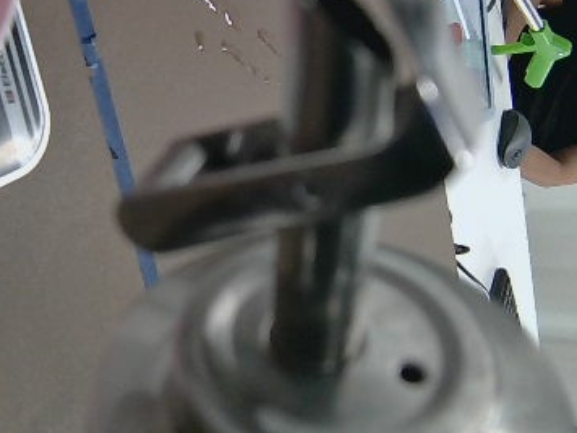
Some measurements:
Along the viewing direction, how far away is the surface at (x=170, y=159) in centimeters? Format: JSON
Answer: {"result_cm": 13.7}
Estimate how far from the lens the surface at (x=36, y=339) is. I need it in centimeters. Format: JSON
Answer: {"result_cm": 27.9}
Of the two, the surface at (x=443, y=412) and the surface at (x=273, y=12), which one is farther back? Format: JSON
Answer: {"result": "surface at (x=273, y=12)"}
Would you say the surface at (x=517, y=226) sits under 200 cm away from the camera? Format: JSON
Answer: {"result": true}
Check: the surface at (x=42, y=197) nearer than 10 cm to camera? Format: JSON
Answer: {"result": false}
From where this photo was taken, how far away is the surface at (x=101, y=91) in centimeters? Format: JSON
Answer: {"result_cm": 30.5}
